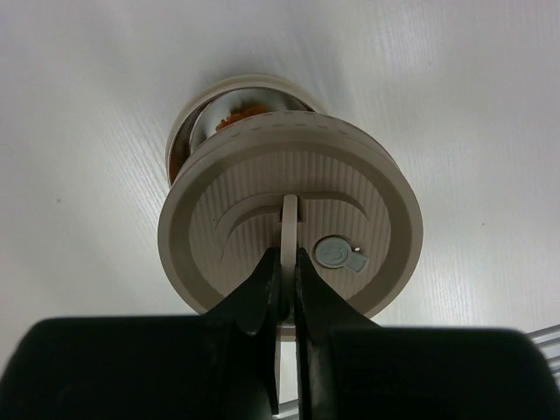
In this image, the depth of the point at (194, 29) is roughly 22.1cm.
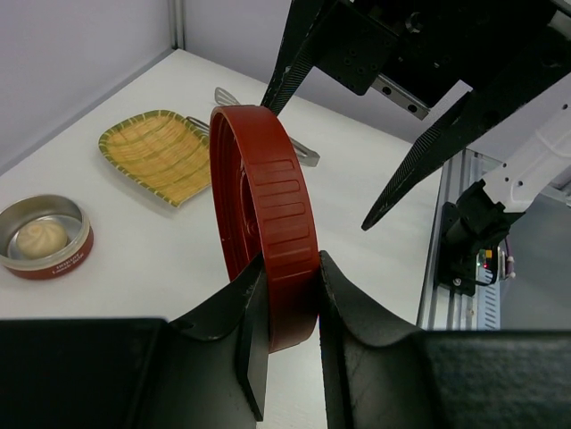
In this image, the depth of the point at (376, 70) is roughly 20.3cm.
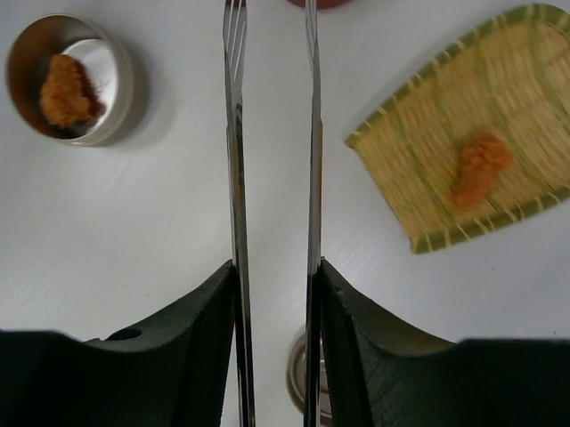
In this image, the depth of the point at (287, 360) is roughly 38.1cm.
